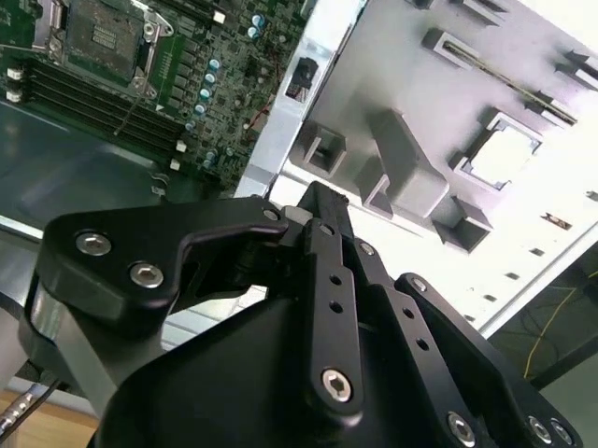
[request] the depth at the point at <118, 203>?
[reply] 29.2 cm
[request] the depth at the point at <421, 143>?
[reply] 35.2 cm
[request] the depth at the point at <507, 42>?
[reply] 30.3 cm
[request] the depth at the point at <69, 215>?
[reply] 7.8 cm
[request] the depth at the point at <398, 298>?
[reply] 10.1 cm
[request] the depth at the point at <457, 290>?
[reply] 45.3 cm
